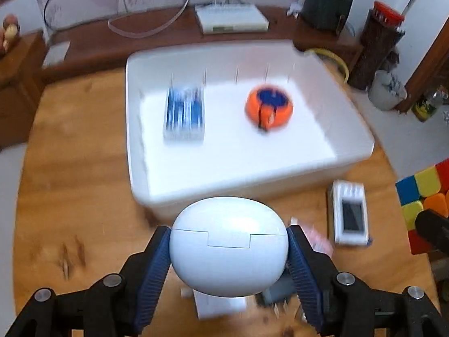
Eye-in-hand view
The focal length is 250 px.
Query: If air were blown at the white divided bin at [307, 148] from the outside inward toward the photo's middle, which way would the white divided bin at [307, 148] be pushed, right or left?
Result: left
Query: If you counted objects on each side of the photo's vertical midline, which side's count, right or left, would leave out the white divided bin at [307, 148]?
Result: left
